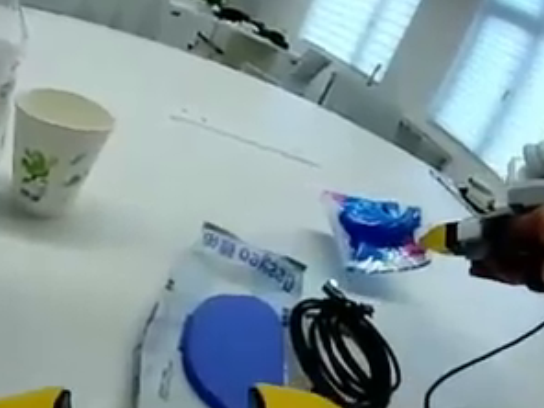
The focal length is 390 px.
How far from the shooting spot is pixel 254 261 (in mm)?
312

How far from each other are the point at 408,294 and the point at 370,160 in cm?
58.4

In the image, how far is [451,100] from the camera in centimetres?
273.7

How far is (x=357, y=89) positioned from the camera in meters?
1.862

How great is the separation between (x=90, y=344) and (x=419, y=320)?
0.374 metres

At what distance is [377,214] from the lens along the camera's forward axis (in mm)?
428

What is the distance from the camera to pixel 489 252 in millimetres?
356

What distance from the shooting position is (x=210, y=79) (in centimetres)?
87.2

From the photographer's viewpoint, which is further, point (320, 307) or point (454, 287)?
point (454, 287)

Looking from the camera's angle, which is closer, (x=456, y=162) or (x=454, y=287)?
(x=454, y=287)

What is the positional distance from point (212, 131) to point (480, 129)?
2.570 metres

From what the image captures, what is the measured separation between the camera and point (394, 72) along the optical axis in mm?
3242

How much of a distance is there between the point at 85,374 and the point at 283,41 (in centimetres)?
380.9

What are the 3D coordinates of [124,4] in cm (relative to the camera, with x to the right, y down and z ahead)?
(-41.4, -62.3, 101.9)

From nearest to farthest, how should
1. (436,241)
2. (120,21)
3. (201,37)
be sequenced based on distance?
(436,241) < (120,21) < (201,37)

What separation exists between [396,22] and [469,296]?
11.071 feet

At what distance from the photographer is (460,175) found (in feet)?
8.550

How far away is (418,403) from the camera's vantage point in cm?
30.3

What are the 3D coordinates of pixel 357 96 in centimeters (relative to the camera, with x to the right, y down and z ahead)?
(44.6, -52.3, 186.1)

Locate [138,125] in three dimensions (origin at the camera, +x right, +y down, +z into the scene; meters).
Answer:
(-0.165, -0.100, 0.463)

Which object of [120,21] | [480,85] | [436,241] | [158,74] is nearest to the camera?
[436,241]

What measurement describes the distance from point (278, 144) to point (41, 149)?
19.77 inches

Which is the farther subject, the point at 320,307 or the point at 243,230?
the point at 243,230
